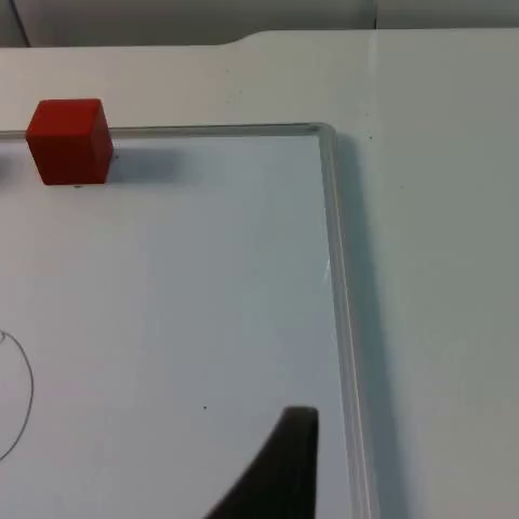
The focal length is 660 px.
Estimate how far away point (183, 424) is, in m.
0.408
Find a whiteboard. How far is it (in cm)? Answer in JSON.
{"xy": [167, 291], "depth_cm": 47.5}
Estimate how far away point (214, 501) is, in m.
0.378
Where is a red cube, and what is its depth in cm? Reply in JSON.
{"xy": [68, 137], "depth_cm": 50.7}
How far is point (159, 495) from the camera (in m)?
0.379
